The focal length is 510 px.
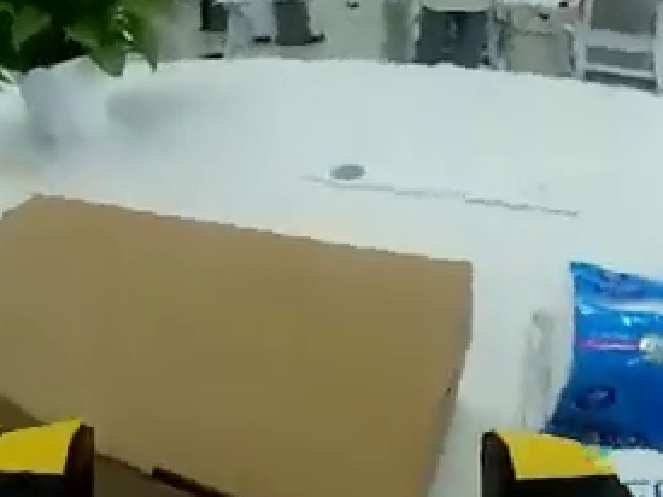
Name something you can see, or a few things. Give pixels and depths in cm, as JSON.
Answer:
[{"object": "plant", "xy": [61, 15], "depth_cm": 56.6}, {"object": "blue pack", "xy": [656, 360], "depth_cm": 22.3}]

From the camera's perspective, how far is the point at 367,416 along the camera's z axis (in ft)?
0.551

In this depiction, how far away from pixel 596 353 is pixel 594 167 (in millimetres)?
409

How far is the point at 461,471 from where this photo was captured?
24.4 centimetres

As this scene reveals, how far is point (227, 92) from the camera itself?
880 millimetres

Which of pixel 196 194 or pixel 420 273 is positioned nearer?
pixel 420 273

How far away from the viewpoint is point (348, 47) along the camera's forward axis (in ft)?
10.284

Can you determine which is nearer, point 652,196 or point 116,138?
point 652,196

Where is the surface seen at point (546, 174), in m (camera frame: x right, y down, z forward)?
(0.251, -0.080, 0.549)

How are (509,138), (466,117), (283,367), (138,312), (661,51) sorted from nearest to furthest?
(283,367)
(138,312)
(509,138)
(466,117)
(661,51)

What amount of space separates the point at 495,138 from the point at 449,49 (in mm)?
2242

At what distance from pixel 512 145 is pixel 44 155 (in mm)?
659

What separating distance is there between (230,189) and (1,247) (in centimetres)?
29.4

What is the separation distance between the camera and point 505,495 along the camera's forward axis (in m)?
0.088

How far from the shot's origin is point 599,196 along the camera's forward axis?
50.2cm

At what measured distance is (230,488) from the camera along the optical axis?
14.2 centimetres

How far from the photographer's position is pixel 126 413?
0.544ft

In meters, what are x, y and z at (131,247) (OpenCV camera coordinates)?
(-0.109, 0.000, 0.262)
